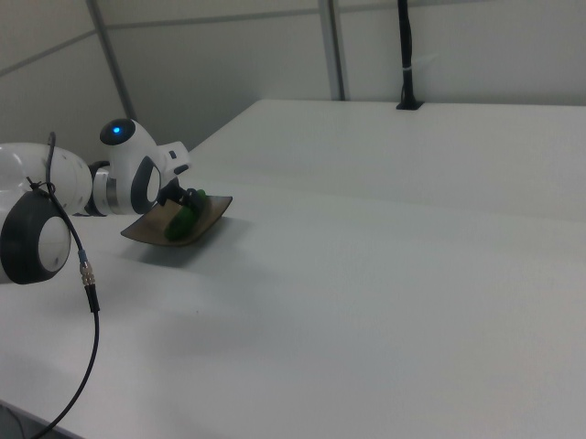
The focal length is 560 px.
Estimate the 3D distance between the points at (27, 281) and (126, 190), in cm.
38.3
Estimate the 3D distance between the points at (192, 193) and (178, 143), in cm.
12.2
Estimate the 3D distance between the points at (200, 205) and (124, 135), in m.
0.301
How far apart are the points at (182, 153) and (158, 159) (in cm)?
6.5
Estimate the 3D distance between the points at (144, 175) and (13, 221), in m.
0.414
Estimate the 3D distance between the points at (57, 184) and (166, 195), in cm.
45.5
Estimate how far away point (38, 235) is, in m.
0.655
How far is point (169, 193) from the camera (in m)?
1.229
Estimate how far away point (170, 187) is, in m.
1.217
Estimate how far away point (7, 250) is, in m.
0.643
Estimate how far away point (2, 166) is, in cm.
71.6
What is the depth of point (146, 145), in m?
1.076
